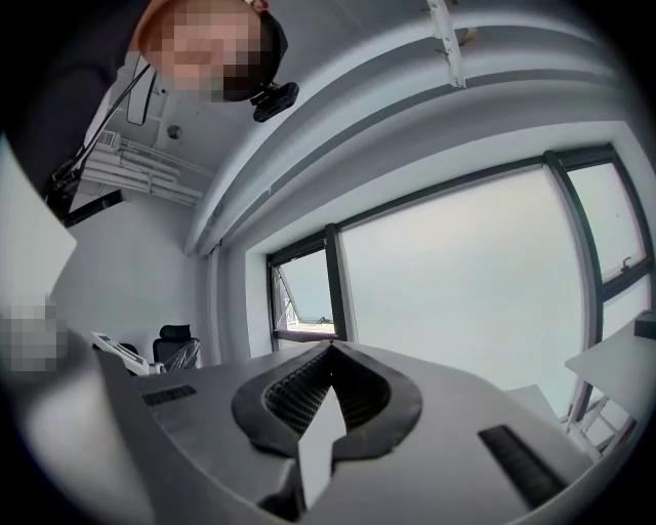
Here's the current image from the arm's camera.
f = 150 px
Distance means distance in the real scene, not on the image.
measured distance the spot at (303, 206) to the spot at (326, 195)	0.19 metres
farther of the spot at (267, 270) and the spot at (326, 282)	the spot at (267, 270)
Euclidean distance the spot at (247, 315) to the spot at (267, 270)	0.51 metres
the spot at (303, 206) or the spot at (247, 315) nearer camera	the spot at (303, 206)
